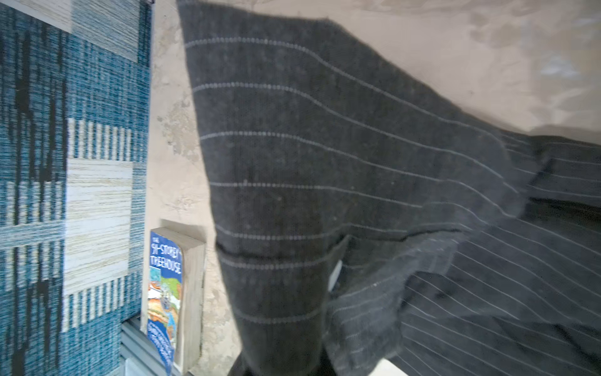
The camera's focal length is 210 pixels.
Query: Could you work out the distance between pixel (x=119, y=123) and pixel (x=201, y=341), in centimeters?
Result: ~45.0 cm
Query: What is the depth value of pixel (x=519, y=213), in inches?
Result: Around 6.3 in.
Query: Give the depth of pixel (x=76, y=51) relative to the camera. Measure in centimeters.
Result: Approximately 38.9 cm.
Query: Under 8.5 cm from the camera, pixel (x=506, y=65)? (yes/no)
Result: no
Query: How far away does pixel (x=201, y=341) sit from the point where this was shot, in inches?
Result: Roughly 14.5 in.
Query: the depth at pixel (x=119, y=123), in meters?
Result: The camera is 0.461 m from pixel (x=119, y=123).
